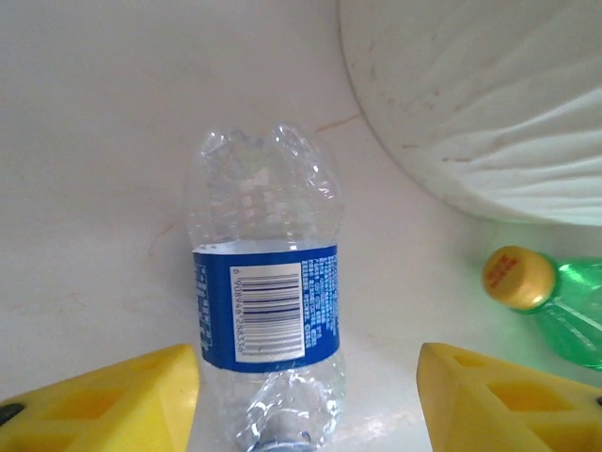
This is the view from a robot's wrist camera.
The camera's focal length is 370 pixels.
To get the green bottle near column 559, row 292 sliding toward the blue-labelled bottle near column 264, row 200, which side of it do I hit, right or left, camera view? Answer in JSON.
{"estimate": "right"}
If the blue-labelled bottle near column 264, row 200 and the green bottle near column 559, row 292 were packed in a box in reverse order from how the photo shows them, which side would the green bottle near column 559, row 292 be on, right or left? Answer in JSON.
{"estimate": "left"}
